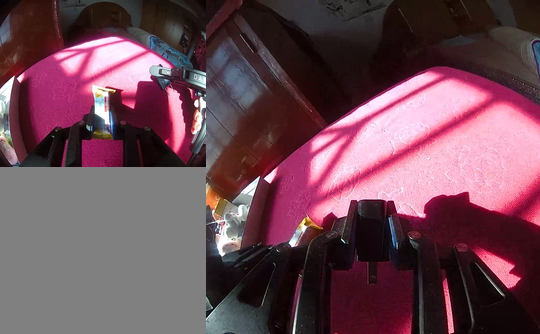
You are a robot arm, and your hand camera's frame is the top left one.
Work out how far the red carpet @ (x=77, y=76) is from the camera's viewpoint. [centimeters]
~18.4 centimeters

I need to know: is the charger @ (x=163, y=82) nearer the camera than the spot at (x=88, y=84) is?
Yes

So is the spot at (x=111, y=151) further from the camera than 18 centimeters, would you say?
No

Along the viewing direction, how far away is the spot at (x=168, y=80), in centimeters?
~10.6 centimeters

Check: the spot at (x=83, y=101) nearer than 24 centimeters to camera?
Yes

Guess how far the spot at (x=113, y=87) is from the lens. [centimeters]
~16.7 centimeters

